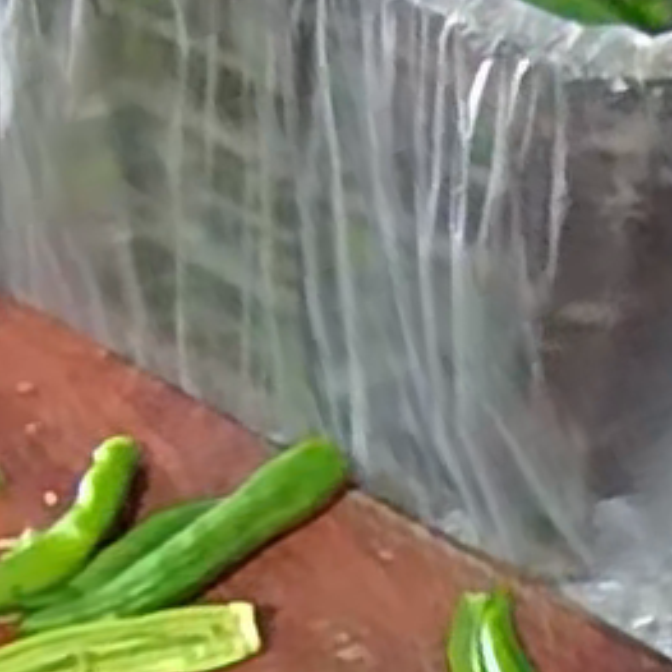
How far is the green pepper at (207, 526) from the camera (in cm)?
58.8
